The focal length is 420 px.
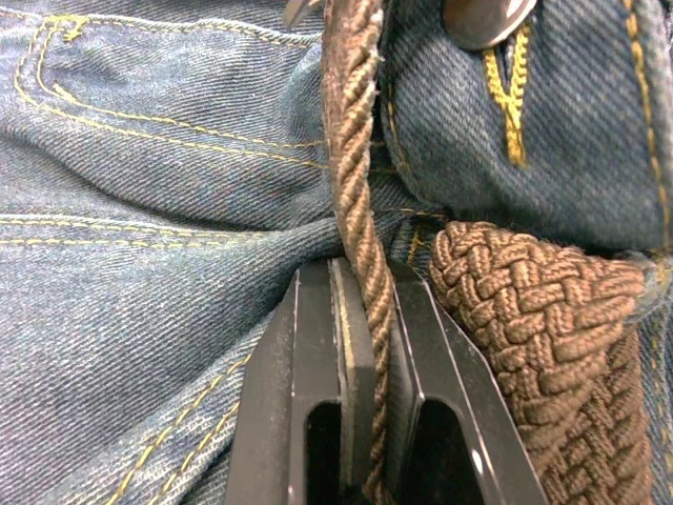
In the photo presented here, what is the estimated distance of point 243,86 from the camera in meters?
0.10

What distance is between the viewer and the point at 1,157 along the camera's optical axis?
106 millimetres

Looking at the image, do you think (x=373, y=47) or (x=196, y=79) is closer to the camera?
(x=373, y=47)

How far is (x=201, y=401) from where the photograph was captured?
0.241 ft

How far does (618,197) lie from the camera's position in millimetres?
63

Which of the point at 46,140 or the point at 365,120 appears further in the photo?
the point at 46,140

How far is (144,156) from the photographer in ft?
0.32

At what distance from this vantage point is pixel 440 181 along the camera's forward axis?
0.256 feet

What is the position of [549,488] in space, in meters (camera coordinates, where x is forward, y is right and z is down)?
(0.066, 0.034, 0.038)

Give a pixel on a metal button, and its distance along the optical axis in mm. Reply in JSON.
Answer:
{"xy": [483, 17], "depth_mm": 64}

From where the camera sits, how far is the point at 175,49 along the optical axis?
0.363 ft

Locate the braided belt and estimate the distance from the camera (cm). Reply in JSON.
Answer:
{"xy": [355, 200], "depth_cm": 6.5}

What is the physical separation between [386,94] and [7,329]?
0.09 meters

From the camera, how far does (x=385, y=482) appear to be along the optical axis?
6.6 cm

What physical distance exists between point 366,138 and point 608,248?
0.04 metres

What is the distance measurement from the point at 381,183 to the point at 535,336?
0.142ft

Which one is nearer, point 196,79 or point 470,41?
point 470,41

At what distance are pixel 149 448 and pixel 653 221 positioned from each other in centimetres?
8.9

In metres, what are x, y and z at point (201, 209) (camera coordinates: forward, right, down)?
(0.095, -0.031, -0.009)
